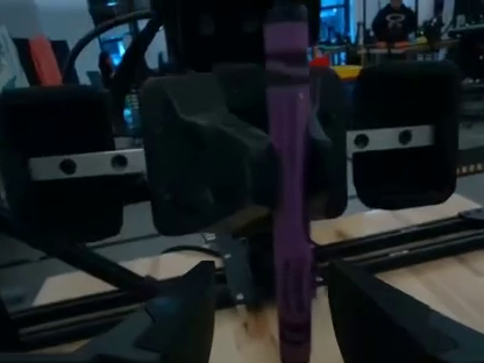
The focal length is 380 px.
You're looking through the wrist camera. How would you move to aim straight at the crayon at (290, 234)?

0.2cm right, 1.7cm up.

